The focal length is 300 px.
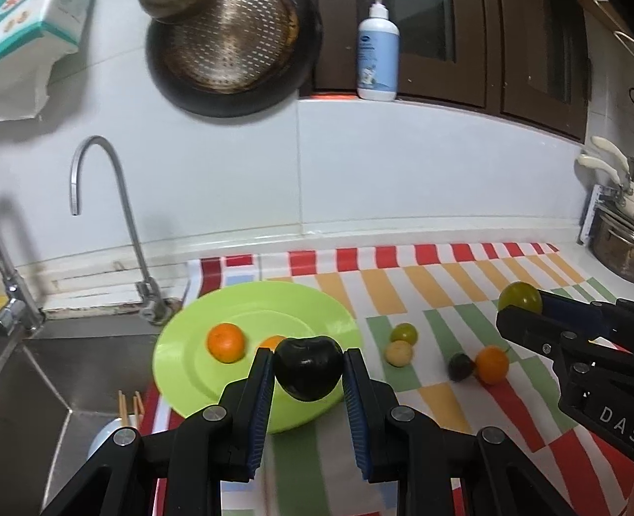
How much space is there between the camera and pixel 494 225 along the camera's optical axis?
0.51 m

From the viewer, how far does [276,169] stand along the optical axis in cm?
41.4

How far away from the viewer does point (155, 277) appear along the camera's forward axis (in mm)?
435

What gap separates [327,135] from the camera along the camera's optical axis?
402 millimetres

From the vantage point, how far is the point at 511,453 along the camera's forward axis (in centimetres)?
5.0

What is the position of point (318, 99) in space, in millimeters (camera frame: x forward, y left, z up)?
(382, -3, 221)

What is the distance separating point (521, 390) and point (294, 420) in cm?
23.7

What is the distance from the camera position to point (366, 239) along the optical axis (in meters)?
0.47

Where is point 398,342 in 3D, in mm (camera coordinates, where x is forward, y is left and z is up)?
(293, -83, -85)

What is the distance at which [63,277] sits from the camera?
401mm

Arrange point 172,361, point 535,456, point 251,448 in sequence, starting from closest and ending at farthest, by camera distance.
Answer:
point 251,448 < point 535,456 < point 172,361

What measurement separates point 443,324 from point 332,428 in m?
0.20

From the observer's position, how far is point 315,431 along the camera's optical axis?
22.7 centimetres

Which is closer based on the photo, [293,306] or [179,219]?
[293,306]

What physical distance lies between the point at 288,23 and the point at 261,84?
8.7cm

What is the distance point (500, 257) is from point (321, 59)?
1.516ft

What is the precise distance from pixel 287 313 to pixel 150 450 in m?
0.30

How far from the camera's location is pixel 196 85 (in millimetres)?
304

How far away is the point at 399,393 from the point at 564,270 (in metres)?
0.47

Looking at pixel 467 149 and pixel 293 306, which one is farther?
pixel 467 149

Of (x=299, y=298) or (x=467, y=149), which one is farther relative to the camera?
(x=467, y=149)

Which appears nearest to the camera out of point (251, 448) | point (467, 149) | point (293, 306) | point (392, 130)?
point (251, 448)

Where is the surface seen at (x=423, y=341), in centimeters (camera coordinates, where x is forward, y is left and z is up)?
(32.2, -12.2, -9.3)
